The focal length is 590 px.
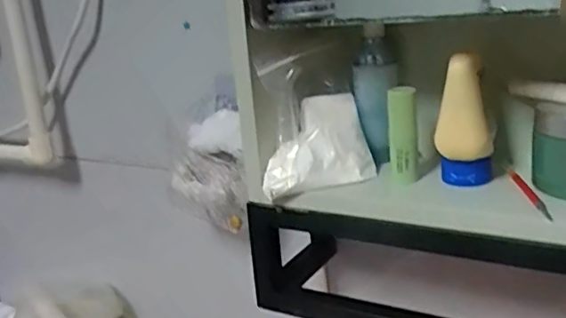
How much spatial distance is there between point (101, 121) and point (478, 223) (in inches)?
24.39

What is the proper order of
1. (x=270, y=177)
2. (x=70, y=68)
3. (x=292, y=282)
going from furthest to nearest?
1. (x=70, y=68)
2. (x=292, y=282)
3. (x=270, y=177)

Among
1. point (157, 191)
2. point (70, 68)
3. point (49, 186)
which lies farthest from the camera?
point (157, 191)

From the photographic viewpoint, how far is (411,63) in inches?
18.94

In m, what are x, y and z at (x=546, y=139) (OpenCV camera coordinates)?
(0.181, -0.014, 0.404)

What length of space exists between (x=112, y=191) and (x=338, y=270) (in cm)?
41.1

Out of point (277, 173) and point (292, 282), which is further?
point (292, 282)

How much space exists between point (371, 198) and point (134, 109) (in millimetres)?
542

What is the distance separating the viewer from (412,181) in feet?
1.509

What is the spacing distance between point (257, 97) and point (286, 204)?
88 mm

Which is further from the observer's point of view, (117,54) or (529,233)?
(117,54)

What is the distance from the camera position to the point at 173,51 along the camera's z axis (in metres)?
0.857

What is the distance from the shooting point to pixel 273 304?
0.508m

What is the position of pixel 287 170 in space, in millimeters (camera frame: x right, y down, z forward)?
(4, 10, 475)

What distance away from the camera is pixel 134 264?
3.374ft

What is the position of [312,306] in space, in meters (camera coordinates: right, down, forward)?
(0.025, 0.126, 0.500)

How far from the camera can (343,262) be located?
0.609 m

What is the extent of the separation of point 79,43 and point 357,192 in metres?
0.414

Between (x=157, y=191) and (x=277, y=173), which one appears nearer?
(x=277, y=173)

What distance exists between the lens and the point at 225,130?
1.861 ft

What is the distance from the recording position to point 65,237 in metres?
0.934

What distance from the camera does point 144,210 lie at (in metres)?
0.949

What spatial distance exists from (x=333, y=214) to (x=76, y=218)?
57.1cm
